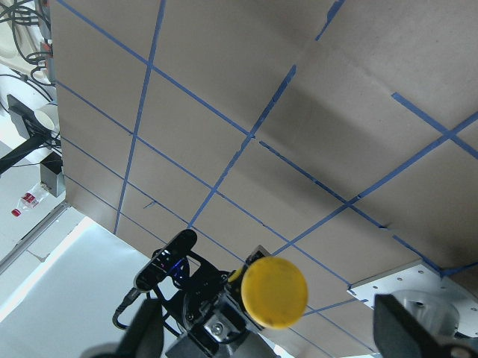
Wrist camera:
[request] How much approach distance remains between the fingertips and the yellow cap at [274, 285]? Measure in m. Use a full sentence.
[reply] Measured along the approach axis, the fingertips are short of the yellow cap at [274, 285] by 0.078 m.
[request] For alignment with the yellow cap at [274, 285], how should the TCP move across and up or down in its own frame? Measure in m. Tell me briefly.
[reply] The gripper should go 0.011 m right and 0.025 m down.
